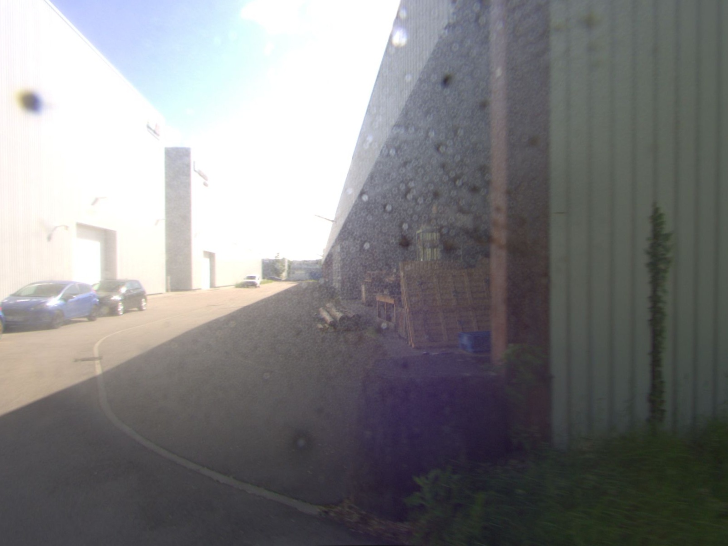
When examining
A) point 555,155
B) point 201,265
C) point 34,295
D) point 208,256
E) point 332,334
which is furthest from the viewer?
point 208,256

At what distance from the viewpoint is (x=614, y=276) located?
3457 mm

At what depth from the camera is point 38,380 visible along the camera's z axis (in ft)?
24.0

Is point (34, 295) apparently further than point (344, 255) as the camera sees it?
No

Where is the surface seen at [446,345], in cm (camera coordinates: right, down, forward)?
(158, 133, 849)

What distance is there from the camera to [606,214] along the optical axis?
3422 mm

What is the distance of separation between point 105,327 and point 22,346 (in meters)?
3.83

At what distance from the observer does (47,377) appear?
748 centimetres

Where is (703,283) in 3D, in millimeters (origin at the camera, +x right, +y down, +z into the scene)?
(2702, 79, 3526)

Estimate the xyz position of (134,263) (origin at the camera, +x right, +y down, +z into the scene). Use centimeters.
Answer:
(-1632, -65, 3194)

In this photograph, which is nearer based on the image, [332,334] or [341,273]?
[332,334]

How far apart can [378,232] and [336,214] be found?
11.6 m

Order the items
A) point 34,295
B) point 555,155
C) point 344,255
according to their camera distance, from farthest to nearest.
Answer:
1. point 344,255
2. point 34,295
3. point 555,155

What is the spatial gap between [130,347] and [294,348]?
431cm

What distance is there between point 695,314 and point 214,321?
1384 centimetres

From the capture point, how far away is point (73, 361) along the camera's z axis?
896 centimetres

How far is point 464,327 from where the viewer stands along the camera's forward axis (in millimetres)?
8827

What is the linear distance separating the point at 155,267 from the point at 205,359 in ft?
101

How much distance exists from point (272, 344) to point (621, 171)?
7.90 meters

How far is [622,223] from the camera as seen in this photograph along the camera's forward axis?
3436mm

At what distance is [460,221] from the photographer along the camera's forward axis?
36.9ft

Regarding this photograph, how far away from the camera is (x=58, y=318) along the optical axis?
14416mm
